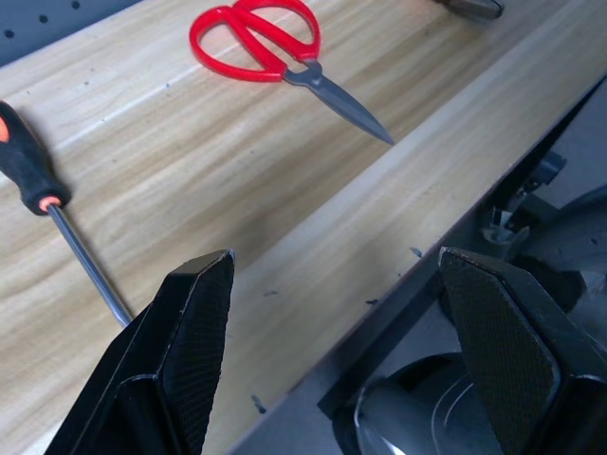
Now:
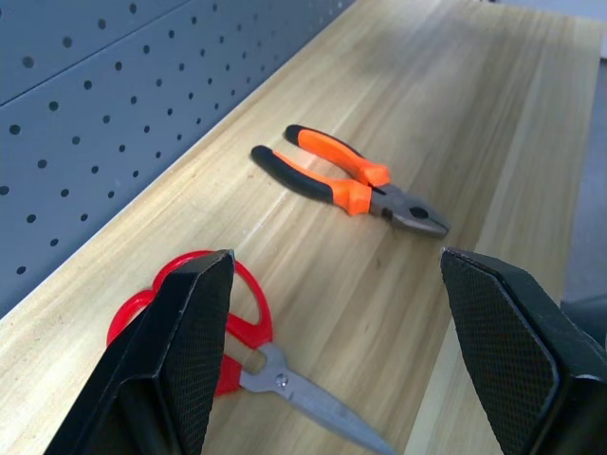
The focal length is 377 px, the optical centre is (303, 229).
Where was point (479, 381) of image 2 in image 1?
on the gripper
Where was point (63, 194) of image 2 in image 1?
out of view
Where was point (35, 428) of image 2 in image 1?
[127, 72]
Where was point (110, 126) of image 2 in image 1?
out of view
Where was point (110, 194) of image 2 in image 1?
out of view
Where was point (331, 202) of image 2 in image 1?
out of view
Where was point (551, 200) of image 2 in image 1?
out of view
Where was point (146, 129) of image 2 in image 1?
out of view
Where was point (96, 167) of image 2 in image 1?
out of view
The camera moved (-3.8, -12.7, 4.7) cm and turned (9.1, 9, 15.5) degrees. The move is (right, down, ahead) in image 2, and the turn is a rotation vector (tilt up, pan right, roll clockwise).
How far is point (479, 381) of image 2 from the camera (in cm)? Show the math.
Match in image 1: it moves with the camera, so can't triangulate
Estimated depth ≈ 8.2 cm
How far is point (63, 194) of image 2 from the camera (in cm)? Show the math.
Match in image 1: out of view, so can't triangulate
Estimated depth ≈ 24.1 cm
